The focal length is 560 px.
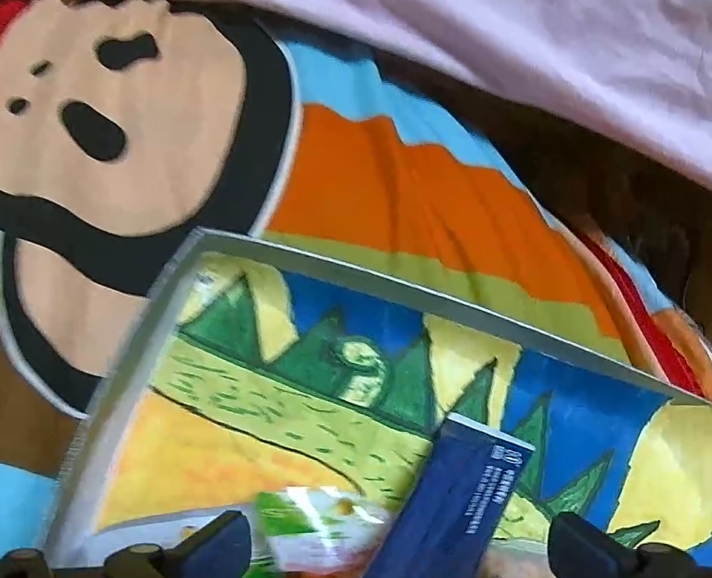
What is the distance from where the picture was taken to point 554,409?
0.280 m

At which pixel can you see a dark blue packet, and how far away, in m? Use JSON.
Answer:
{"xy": [439, 539], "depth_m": 0.193}

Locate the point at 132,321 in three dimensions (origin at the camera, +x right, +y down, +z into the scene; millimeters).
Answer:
(-106, 12, 247)

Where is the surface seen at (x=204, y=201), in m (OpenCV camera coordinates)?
(-0.081, -0.049, 0.288)

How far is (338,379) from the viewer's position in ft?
0.872

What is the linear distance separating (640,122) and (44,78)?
1.272ft

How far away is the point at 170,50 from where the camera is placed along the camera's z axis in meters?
0.316

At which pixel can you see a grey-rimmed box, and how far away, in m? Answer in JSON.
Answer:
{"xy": [113, 406], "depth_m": 0.213}

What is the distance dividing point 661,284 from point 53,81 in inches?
23.54

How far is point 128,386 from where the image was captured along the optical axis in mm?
225

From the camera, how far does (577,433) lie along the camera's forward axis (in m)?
0.275

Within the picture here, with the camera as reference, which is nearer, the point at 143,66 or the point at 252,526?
the point at 252,526

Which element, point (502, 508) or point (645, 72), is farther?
point (645, 72)

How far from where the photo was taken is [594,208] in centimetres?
48.6

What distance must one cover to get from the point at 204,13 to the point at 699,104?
0.350m

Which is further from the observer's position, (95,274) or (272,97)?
(272,97)

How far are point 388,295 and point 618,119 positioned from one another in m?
0.214

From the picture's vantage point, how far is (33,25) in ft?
0.988

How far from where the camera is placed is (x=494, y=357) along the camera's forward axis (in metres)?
0.281

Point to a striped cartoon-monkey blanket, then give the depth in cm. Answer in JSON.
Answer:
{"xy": [26, 170], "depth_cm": 25.2}
